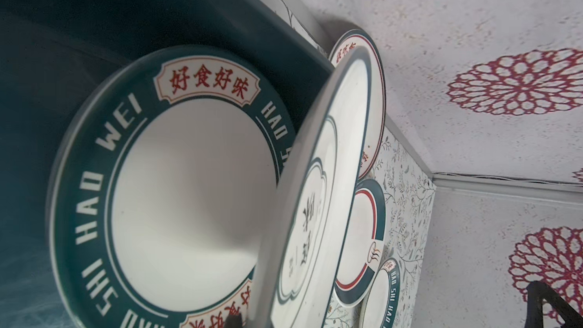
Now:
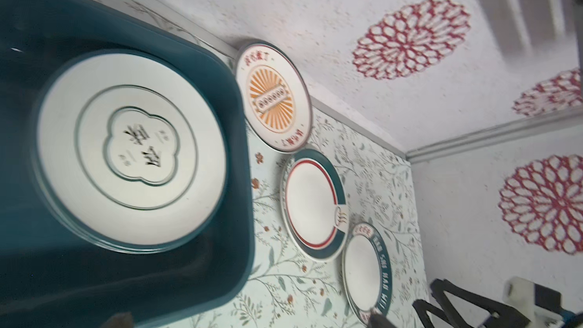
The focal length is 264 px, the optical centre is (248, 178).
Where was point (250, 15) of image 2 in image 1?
out of view
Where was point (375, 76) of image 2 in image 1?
[462, 104]
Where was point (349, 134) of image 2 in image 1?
[401, 155]
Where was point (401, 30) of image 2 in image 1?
[536, 71]
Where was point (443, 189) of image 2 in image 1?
[457, 222]
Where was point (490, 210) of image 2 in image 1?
[499, 259]
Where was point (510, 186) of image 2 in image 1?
[529, 243]
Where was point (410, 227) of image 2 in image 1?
[418, 254]
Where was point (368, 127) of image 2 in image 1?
[415, 144]
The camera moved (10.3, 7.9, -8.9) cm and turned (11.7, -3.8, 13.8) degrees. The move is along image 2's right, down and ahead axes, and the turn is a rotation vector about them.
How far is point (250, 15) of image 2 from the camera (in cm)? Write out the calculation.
In image 1: out of view, so can't triangulate
Depth ≈ 40.2 cm
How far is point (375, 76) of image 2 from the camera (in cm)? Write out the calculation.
In image 1: (462, 104)
Lens distortion: small, but non-square pixels can throw off triangulation
Depth ≈ 52.5 cm
